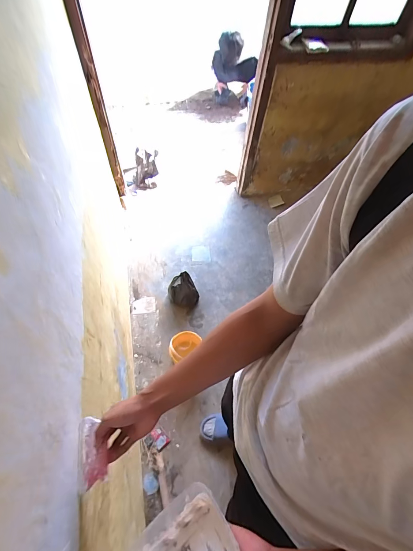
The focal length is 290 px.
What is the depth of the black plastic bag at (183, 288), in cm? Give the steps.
Endpoints: (185, 271), (186, 310)
Real size ≈ 20.3 cm
Size in pixels = √((186 − 185)² + (310 − 271)²) = 39 px
Depth = focal length × real size ÷ size in pixels = 290 × 20.3 ÷ 39 = 150.9 cm
